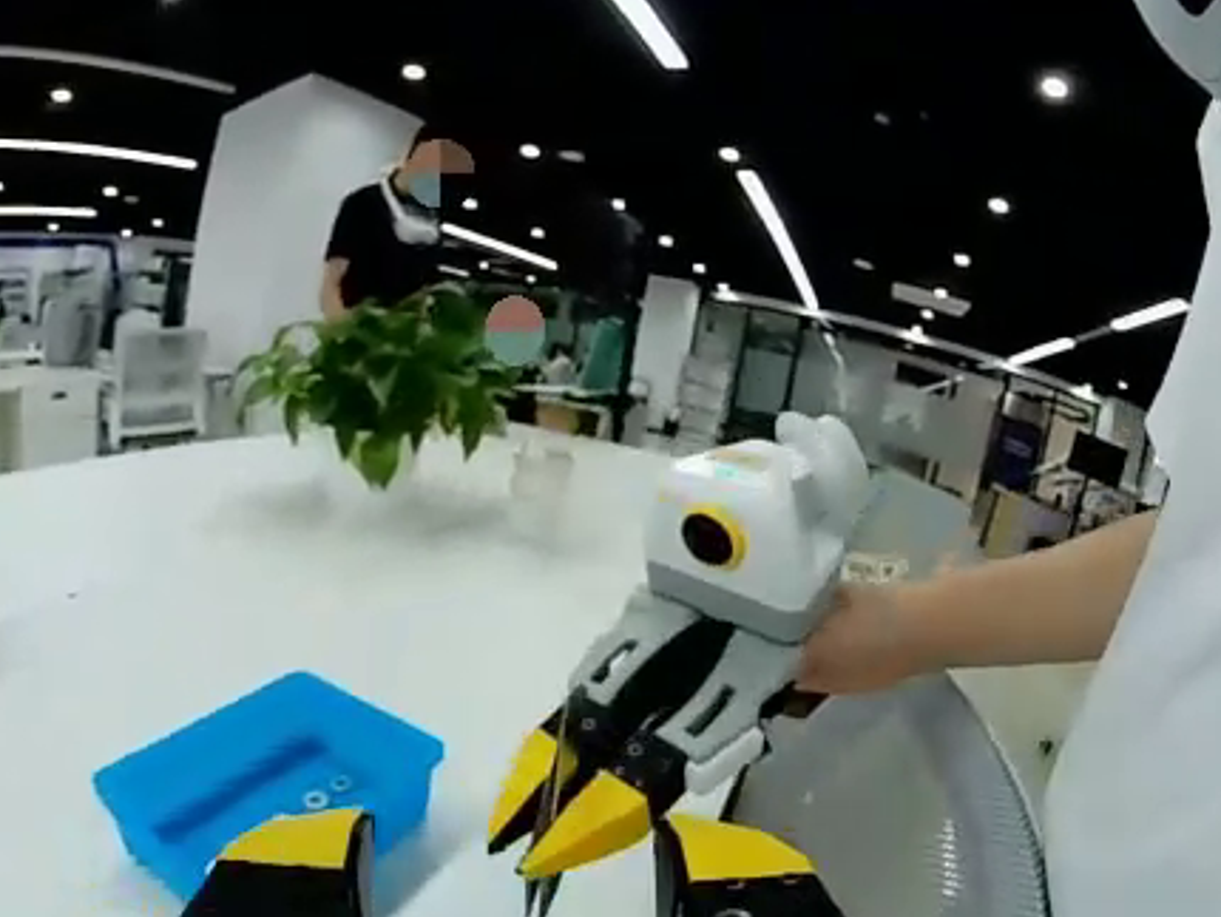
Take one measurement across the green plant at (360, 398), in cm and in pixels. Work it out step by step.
True size ≈ 31.1 cm
Edges: (284, 420), (498, 361)
Size in the image = √((498 - 284)² + (420 - 361)²) = 222 px
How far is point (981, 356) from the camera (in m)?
4.140
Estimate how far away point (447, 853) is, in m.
0.303
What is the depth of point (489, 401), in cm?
80.5
